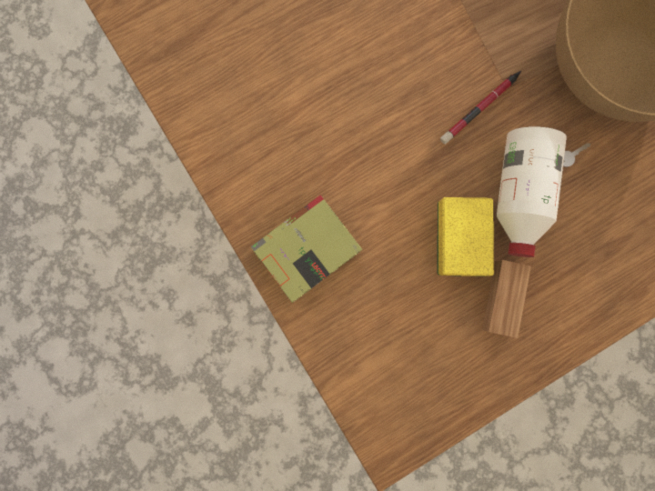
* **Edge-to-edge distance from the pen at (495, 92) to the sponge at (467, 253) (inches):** 2.9
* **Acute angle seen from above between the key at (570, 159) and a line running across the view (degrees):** 23
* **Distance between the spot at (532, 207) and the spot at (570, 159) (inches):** 4.9
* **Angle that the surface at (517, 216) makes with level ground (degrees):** 50
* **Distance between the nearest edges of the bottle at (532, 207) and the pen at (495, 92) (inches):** 1.9
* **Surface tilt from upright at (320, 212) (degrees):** 90
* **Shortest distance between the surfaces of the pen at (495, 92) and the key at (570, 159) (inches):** 4.3
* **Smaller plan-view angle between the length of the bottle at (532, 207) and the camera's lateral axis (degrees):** 81
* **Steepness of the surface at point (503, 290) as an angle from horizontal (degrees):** 0
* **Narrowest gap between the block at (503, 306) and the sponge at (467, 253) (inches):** 0.3
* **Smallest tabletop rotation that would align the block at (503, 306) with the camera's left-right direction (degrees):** 78
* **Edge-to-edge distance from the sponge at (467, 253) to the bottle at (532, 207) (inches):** 0.2
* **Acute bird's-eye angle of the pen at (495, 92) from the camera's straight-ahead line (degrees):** 48
